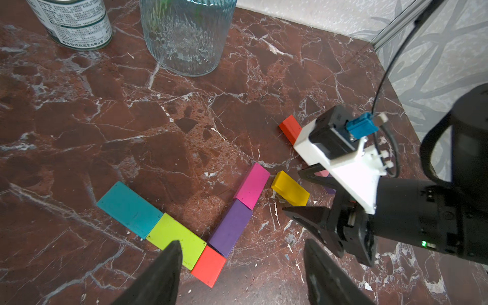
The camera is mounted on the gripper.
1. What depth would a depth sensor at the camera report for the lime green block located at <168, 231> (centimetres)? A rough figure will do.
approximately 19 centimeters
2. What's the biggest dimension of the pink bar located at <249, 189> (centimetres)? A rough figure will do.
approximately 6 centimeters
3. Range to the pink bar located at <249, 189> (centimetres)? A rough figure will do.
approximately 24 centimeters
